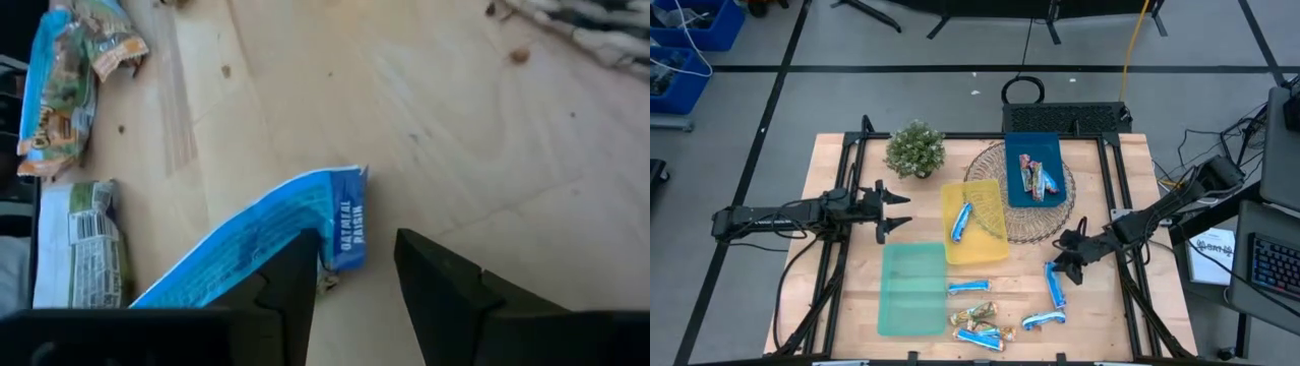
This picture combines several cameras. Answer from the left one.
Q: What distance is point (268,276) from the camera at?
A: 70 mm.
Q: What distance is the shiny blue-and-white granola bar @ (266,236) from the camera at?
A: 105 mm.
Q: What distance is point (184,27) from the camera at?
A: 208 mm.
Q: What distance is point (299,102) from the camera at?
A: 147 mm.
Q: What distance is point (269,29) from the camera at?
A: 166 mm.
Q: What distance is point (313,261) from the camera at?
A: 86 mm.
